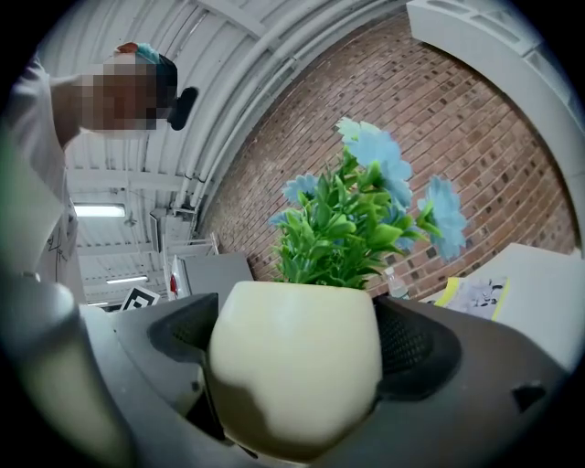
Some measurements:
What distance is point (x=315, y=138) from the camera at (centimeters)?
roughly 36.7 cm

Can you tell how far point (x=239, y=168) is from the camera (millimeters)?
roughly 659 mm

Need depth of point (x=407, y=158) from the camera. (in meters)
roughly 0.209 m

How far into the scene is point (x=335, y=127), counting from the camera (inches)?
roughly 12.0 in

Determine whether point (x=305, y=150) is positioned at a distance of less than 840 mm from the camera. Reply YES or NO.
YES

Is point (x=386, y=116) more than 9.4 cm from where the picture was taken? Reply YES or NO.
YES

